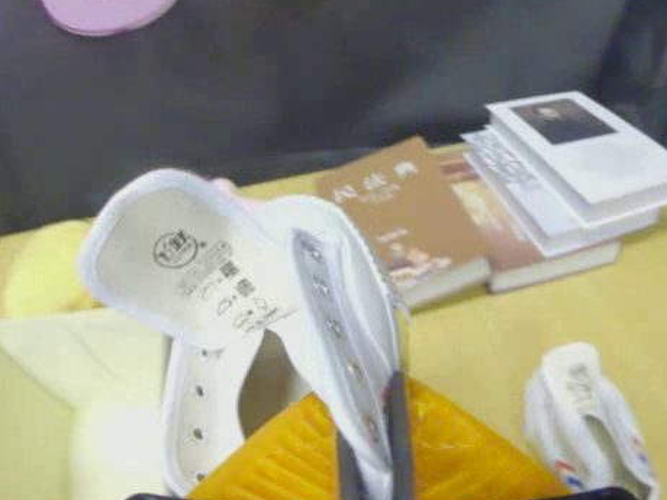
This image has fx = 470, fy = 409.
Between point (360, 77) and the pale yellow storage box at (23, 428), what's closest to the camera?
The pale yellow storage box at (23, 428) is closest.
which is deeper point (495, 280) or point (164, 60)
Probably point (164, 60).
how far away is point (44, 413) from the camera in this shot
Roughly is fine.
The depth is 39 centimeters.
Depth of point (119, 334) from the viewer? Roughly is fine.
35 centimeters.
